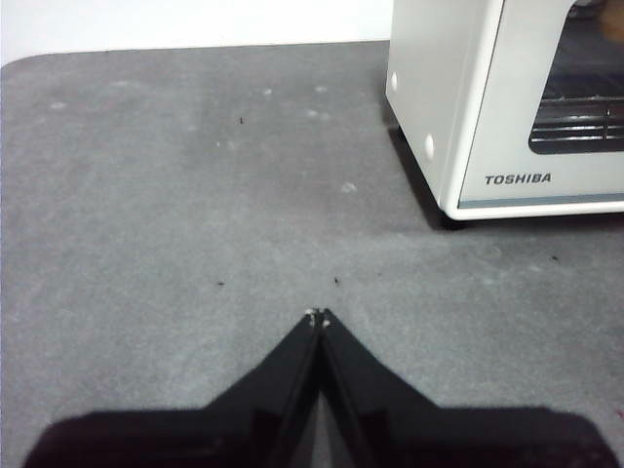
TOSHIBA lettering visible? yes
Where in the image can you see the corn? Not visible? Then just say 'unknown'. unknown
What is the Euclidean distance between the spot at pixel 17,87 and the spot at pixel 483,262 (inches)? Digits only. 23.4
